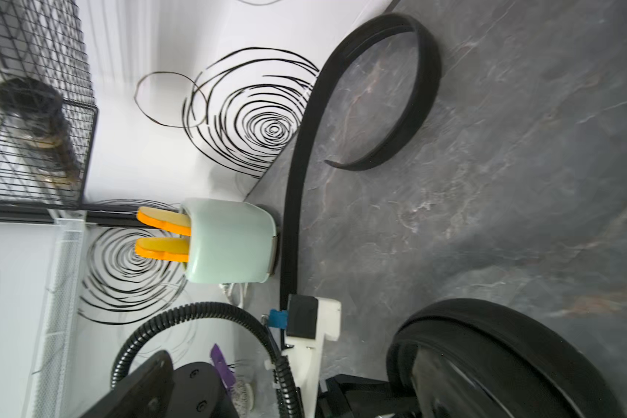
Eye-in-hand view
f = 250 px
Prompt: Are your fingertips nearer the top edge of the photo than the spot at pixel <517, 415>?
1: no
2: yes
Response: 2: yes

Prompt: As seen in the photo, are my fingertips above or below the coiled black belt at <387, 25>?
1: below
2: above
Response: 1: below

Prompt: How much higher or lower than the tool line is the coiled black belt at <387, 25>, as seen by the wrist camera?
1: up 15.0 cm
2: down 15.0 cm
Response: 1: up 15.0 cm

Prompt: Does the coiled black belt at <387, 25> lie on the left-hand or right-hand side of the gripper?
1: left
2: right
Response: 2: right

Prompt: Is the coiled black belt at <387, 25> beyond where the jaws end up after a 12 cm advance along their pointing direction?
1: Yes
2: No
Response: 1: Yes

